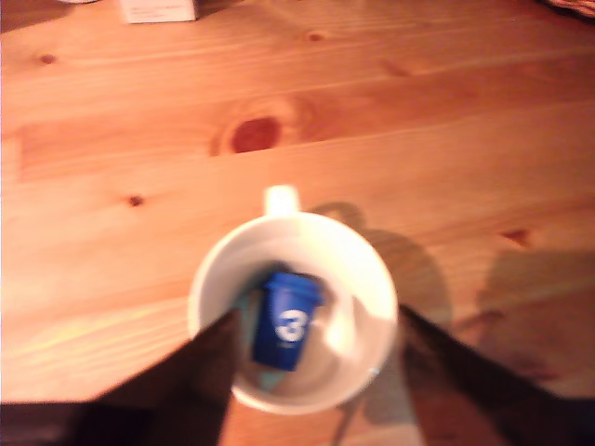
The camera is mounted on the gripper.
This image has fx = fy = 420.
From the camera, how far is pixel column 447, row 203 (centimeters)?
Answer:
28.5 centimeters.
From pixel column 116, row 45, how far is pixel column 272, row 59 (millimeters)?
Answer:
118 millimeters.
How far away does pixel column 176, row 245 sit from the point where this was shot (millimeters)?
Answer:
260 millimeters.
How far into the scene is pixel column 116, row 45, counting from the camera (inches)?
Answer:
12.6 inches.
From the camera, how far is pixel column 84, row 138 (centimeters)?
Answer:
28.6 centimeters.
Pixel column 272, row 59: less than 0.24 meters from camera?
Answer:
No.
